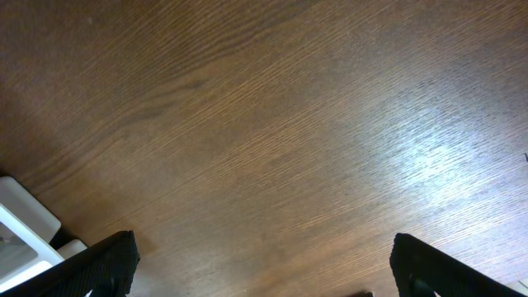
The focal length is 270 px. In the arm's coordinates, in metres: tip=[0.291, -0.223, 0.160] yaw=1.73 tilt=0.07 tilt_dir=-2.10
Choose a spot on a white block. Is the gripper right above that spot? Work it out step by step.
White block: pixel (24, 219)
Going straight down, the gripper lands at: (272, 117)
Offset right in the picture ≈ -0.260 m
Offset up in the picture ≈ -0.108 m
Picture right, in the arm's axes = (cos(yaw), sin(yaw)) = (cos(1.73), sin(1.73)) = (-0.159, 0.987)
Picture up, in the arm's axes = (-sin(yaw), cos(yaw)) = (-0.987, -0.159)
Move = offset right × picture right + offset up × picture up = -0.260 × (-0.159, 0.987) + (-0.108) × (-0.987, -0.159) = (0.148, -0.239) m
New position = tip + move = (0.291, -0.223) + (0.148, -0.239) = (0.439, -0.462) m
Length of the move = √(0.148² + (-0.239)²) = 0.281 m
Lined up (within 0.02 m)? 0.281 ≥ 0.02, so no
